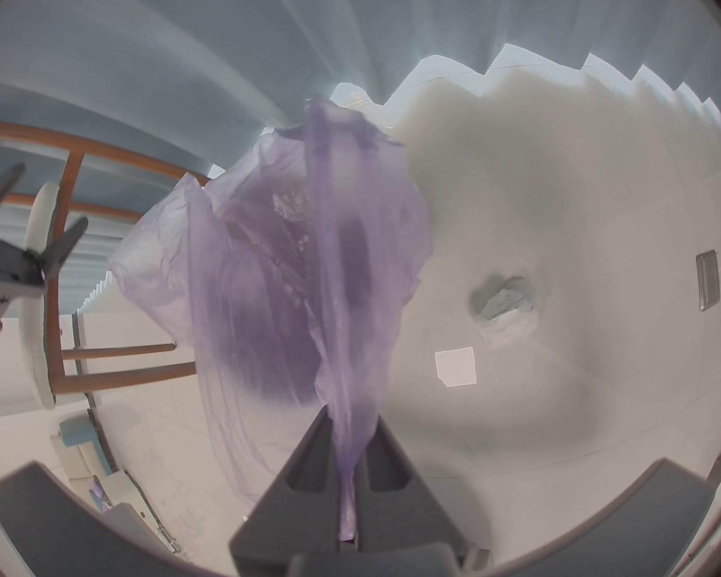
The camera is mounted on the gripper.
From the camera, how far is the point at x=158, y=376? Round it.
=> 30 centimetres.
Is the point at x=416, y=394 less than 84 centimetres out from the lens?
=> Yes.
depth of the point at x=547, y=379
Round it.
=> 31 centimetres.
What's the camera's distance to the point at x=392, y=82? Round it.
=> 34 centimetres.
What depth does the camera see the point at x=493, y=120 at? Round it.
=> 34 centimetres.
